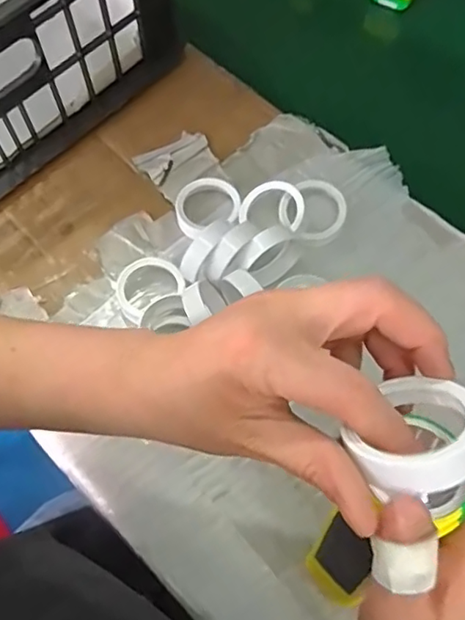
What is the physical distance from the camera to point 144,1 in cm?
48.2

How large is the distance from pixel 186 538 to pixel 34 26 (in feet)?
1.222

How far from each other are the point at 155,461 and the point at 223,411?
6.69 inches

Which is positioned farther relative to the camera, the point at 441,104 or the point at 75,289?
the point at 441,104

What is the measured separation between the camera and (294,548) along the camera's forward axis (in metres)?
0.357

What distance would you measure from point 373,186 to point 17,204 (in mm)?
301

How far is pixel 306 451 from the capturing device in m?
0.215

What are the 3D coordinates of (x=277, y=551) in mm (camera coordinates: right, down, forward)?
(29, 159, 355)

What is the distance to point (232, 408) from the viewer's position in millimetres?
226

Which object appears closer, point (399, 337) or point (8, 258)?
point (399, 337)

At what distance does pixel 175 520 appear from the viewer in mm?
363

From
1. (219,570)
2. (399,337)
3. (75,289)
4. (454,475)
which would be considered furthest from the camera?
(75,289)

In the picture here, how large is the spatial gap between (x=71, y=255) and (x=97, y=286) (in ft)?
0.132

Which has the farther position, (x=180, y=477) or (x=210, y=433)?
(x=180, y=477)

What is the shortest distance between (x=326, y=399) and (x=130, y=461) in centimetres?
21.6

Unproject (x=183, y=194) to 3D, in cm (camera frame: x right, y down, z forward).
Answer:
(-4.1, -9.4, 46.9)

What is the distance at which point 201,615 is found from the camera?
0.340 m

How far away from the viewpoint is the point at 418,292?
0.440 meters

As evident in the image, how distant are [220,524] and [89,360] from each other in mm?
165

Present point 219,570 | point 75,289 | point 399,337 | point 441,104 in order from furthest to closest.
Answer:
point 441,104 → point 75,289 → point 219,570 → point 399,337

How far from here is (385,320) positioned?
221 millimetres

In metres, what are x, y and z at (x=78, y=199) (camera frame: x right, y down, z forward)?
(-0.134, -0.094, 0.486)

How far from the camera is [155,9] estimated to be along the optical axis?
494mm
